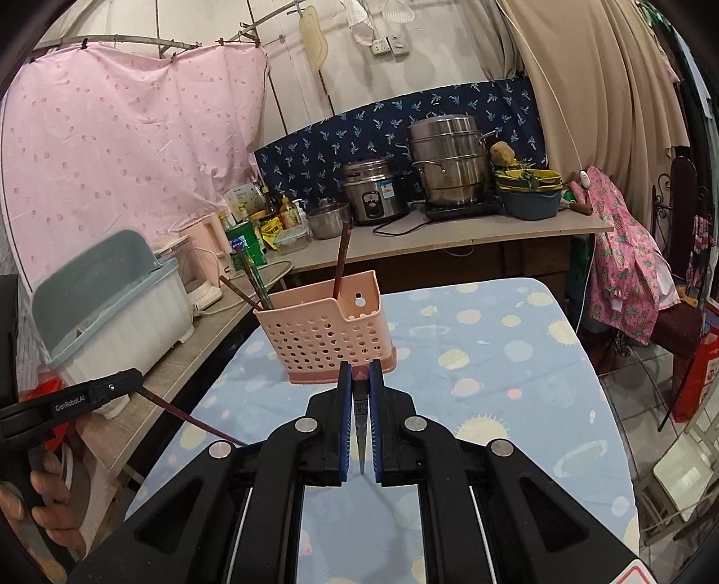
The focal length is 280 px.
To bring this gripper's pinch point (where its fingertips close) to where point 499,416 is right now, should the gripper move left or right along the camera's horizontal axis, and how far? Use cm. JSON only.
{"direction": "right", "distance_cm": 16.5}

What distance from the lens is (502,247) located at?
81.2 centimetres

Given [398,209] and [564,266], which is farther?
[398,209]

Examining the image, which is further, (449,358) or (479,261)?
(479,261)

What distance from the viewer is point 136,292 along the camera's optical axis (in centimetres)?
42.3

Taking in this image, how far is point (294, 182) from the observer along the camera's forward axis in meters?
1.350

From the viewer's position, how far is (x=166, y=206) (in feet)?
2.566

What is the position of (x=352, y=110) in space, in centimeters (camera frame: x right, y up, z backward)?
(-3.9, 88.3, -106.9)

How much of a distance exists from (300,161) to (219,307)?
36.65 inches

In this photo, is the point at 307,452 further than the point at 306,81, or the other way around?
the point at 306,81

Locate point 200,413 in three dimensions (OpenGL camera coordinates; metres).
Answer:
(-0.301, -0.209, -0.430)

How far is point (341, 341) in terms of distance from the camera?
0.396 meters

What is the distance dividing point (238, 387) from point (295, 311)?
23.0cm

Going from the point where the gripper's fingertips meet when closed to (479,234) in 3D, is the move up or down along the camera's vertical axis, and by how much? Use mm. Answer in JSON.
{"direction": "up", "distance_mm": 232}

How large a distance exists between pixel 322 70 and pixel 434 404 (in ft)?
5.044

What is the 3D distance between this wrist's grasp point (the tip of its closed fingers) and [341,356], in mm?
289

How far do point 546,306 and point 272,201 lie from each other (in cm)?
123.8

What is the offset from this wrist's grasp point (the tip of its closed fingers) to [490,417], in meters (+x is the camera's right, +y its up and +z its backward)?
(0.155, -0.102, -0.161)

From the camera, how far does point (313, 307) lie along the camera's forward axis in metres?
0.369

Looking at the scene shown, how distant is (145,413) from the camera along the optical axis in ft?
1.180

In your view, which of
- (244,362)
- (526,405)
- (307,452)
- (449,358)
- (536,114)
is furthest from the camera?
(536,114)

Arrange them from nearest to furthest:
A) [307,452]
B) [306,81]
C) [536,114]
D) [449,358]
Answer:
[307,452], [449,358], [536,114], [306,81]

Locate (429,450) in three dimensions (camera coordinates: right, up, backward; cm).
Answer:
(1.7, -3.8, -6.3)

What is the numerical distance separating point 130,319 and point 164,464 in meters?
0.286

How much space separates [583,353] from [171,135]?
1.379 metres

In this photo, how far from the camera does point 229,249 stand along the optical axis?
2.743 ft

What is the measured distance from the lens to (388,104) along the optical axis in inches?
40.20
